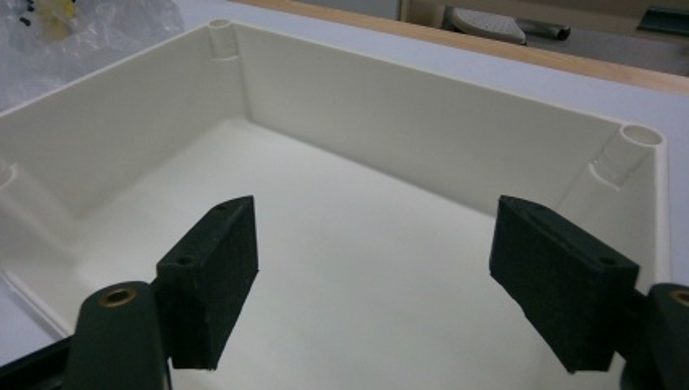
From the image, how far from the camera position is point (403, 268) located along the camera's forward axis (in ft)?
0.668

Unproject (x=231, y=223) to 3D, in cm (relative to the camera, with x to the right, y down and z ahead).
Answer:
(-2.6, 0.7, 8.2)

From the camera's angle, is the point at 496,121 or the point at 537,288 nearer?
the point at 537,288

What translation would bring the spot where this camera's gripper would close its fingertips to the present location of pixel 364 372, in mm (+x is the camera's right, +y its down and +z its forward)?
(1, 77, 52)

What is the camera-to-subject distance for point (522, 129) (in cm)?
19.5

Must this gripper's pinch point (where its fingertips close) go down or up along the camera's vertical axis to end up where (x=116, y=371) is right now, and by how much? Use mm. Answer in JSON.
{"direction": "down", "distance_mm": 17}

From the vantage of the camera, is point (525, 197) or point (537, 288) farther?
point (525, 197)

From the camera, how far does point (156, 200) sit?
24.3 centimetres

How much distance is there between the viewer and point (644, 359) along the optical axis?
6.3 cm

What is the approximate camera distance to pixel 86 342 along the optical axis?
0.053 metres

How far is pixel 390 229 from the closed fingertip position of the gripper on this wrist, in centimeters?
11.5

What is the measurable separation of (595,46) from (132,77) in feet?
7.053

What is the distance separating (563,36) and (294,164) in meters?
2.057

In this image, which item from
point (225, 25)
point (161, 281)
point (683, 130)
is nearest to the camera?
point (161, 281)

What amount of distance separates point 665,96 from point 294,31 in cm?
40.4

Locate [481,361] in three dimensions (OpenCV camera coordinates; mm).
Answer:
(66, 79, 167)

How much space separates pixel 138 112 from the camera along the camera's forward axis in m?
0.240

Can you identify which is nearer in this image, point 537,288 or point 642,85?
point 537,288

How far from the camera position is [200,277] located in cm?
6.5

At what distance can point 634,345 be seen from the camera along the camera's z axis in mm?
66

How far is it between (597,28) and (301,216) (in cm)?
138.2

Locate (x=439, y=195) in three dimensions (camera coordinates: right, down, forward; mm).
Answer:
(66, 1, 244)

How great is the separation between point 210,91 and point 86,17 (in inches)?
5.16

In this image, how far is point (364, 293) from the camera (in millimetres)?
194

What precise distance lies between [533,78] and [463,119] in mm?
206

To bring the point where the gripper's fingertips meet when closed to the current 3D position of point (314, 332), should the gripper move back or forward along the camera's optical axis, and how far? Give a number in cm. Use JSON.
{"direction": "forward", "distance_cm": 6.6}

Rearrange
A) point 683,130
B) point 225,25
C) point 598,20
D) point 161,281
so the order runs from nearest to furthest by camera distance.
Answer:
point 161,281, point 225,25, point 683,130, point 598,20
